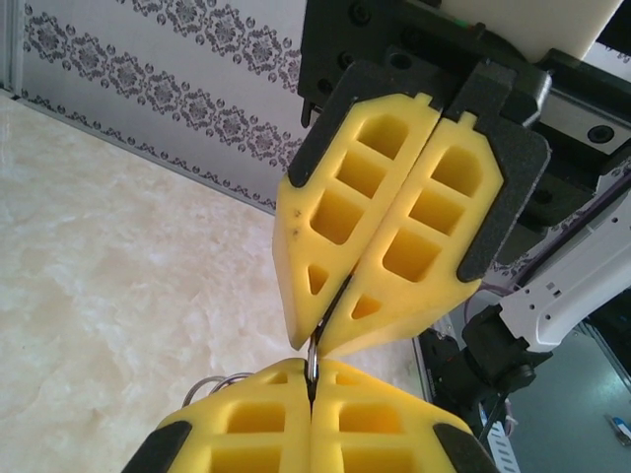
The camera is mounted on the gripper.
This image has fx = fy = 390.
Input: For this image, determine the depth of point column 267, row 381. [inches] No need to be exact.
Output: 3
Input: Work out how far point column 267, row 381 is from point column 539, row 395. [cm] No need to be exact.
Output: 69
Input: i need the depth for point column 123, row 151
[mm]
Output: 586
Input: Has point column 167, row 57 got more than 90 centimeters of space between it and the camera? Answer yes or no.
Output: no
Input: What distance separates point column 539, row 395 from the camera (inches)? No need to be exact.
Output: 24
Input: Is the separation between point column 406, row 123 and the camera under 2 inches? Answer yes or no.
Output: no
